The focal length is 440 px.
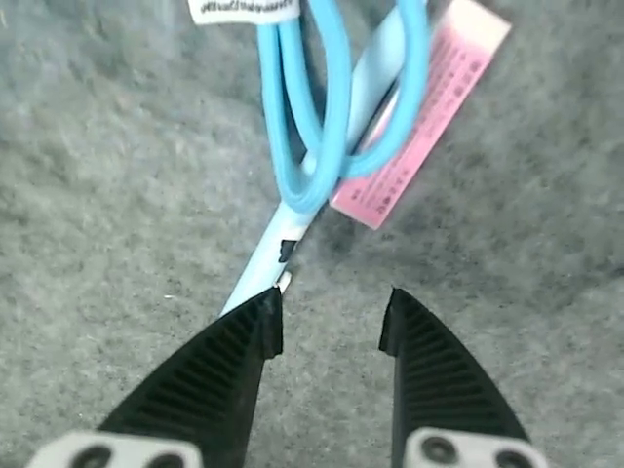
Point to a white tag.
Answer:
(244, 9)

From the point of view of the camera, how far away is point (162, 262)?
16.0cm

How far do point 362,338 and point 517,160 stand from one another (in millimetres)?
83

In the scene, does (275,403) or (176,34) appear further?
(275,403)

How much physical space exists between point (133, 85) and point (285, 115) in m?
0.050

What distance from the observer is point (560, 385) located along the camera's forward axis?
17.1 cm

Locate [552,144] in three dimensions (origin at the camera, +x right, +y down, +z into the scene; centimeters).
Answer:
(7.3, -2.8, 14.0)

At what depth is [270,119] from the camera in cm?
13.4

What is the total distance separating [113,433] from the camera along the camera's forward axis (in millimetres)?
76

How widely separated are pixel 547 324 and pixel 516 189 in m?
0.054

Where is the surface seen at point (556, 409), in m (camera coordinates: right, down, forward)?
(0.093, 0.069, 0.174)

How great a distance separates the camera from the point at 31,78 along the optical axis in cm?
14.1

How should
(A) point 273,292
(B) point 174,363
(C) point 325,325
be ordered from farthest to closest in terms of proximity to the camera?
1. (C) point 325,325
2. (A) point 273,292
3. (B) point 174,363

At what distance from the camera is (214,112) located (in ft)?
0.464

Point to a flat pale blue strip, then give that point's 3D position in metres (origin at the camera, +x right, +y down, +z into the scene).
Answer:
[260, 264], at (-0.021, 0.011, 0.153)

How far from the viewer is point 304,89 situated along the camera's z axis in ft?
0.424

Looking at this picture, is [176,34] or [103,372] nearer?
[176,34]

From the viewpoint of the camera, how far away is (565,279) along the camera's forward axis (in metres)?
0.156

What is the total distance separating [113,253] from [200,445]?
10.3cm

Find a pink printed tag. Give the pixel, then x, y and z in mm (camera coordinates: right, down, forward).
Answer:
(439,97), at (35, -41, 131)
